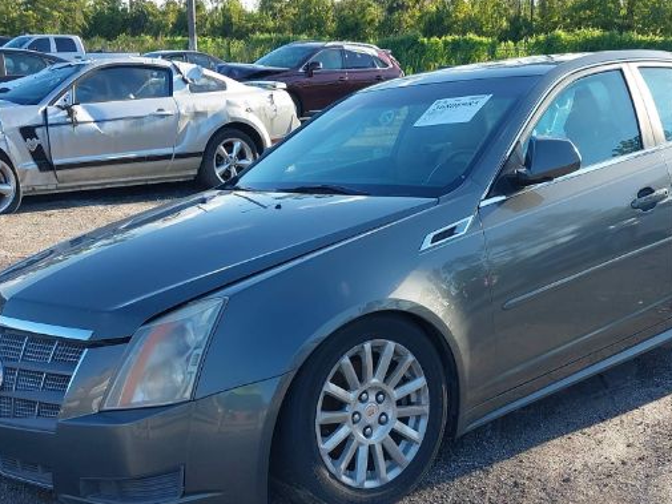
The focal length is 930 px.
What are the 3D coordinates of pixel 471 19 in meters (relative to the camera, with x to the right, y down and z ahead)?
(5.75, -9.81, 39.97)

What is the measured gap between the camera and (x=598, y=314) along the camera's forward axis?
4.03 meters

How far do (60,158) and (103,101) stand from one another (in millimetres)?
804

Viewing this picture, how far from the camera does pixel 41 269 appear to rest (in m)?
3.67

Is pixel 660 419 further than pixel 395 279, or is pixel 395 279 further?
pixel 660 419

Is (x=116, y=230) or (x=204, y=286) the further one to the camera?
(x=116, y=230)

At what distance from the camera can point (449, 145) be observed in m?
4.07

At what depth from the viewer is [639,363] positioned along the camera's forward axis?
16.4 feet

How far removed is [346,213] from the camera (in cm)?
367

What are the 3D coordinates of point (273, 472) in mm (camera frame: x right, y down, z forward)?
(-217, 765, 3207)

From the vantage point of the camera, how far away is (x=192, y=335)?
303 centimetres

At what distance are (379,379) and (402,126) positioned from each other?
1520 millimetres

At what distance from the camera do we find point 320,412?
320 cm

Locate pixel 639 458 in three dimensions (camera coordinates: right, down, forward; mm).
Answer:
(1267, 860, 3820)

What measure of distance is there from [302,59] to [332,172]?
14897 mm

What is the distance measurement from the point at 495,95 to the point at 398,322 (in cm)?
138

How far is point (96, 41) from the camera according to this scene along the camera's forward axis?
174 ft

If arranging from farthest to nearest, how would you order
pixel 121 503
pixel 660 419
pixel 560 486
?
pixel 660 419 > pixel 560 486 > pixel 121 503

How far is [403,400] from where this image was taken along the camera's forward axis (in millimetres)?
3441

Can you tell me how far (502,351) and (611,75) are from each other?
1637 millimetres

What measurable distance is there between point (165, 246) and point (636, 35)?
95.4 feet

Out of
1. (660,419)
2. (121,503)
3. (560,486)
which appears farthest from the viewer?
(660,419)

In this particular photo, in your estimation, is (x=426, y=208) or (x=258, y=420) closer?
(x=258, y=420)
